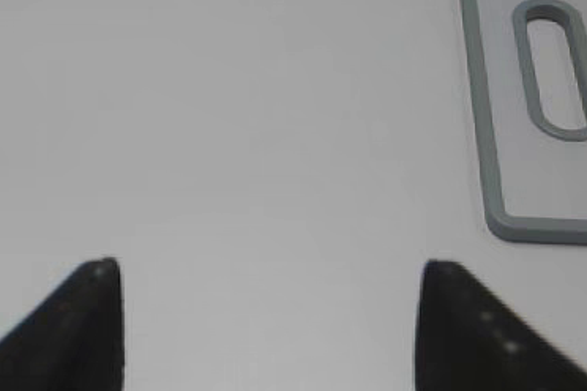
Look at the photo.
To back off from the handle, should the gripper head left or right in the camera's view?
=> Left.
In which direction, right or left, would the handle travel across the frame if it were taken away from the middle?
=> Right.
